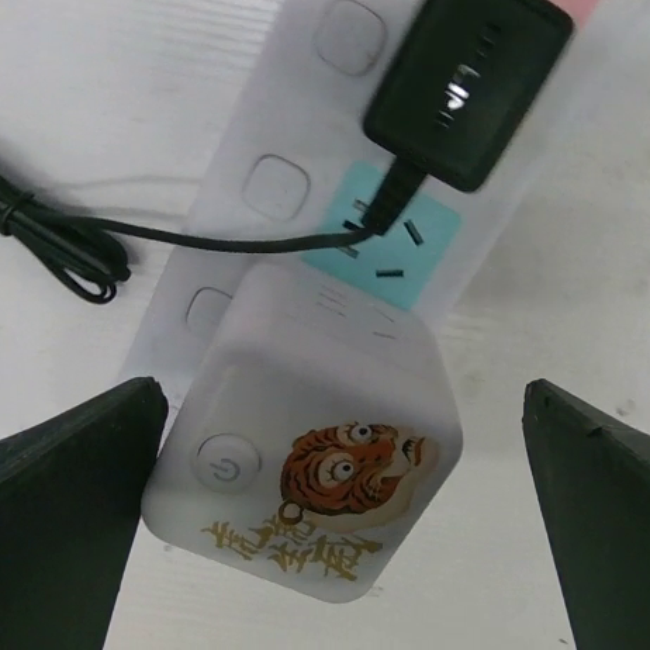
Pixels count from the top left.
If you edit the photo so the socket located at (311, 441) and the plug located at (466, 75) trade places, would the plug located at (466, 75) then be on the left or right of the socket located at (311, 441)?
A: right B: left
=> B
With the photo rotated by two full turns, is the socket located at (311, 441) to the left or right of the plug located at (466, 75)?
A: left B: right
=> A
